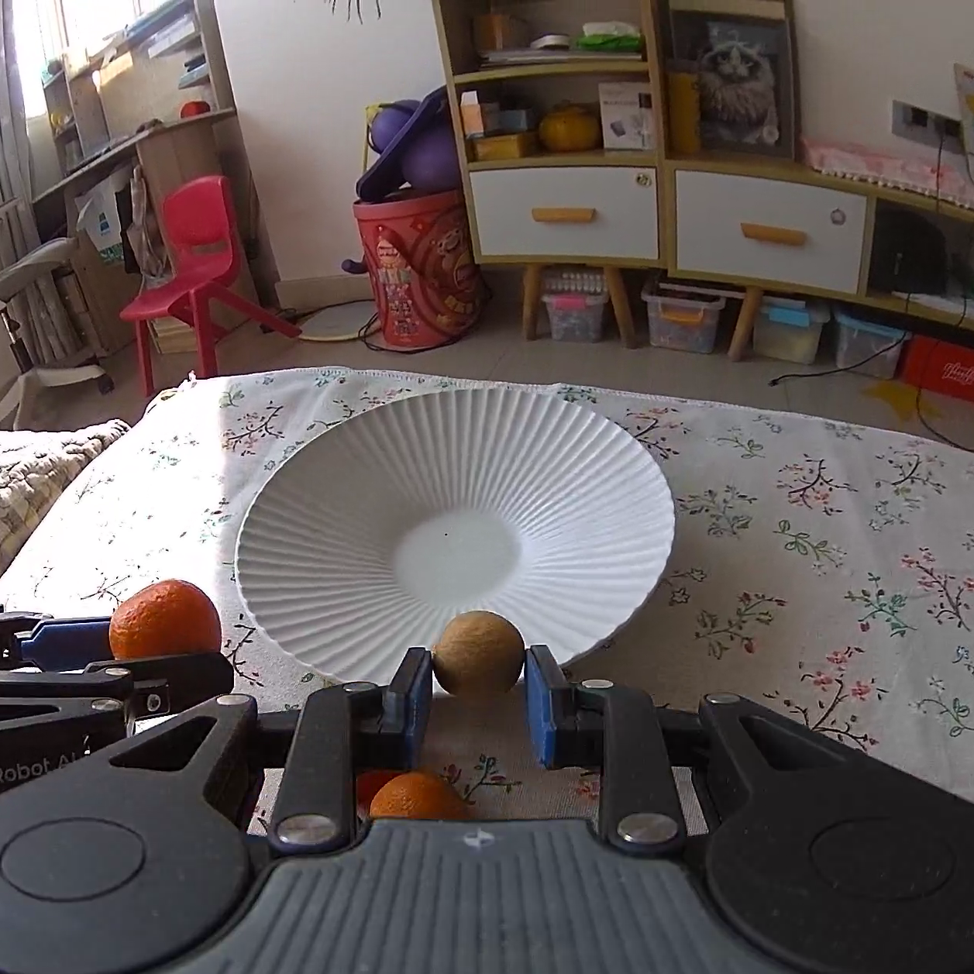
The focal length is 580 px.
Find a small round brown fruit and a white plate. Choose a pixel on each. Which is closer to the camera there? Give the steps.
Small round brown fruit: at (479, 655), depth: about 13.8 cm
White plate: at (509, 501), depth: about 31.8 cm
Depths: 13.8 < 31.8
Closer: small round brown fruit
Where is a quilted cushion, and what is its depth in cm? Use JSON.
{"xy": [22, 473], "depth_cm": 38.7}
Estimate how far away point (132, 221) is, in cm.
125.6
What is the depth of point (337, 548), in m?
0.293
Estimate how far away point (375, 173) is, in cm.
103.0
